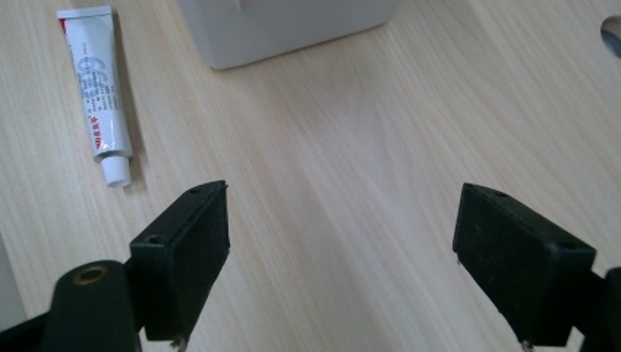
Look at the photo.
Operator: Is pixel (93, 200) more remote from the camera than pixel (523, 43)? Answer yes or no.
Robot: No
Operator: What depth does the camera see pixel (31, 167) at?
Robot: 20.3 cm
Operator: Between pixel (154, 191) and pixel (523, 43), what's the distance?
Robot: 32.8 cm
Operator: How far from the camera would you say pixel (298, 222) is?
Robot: 21.8 cm
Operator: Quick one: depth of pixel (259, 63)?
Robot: 24.1 cm
